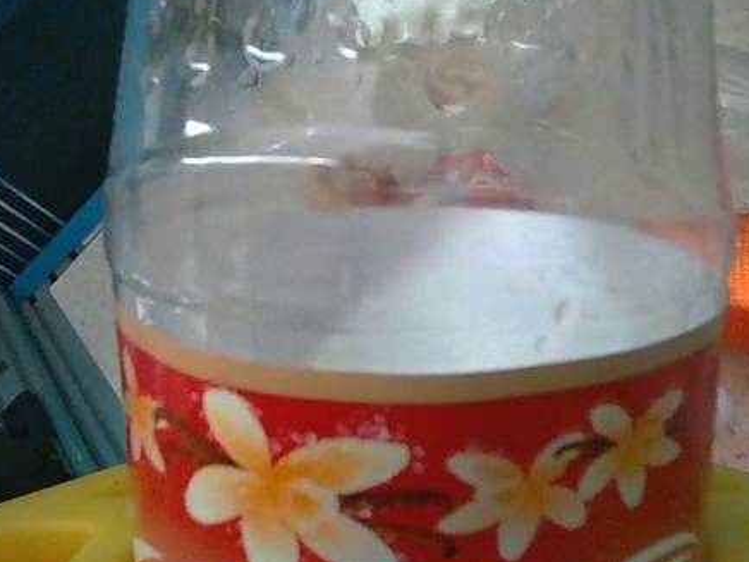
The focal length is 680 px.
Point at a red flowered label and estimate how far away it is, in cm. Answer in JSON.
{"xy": [318, 504], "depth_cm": 4.7}
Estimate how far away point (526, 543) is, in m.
0.048
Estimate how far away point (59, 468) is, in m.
0.472
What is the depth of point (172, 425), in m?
0.052
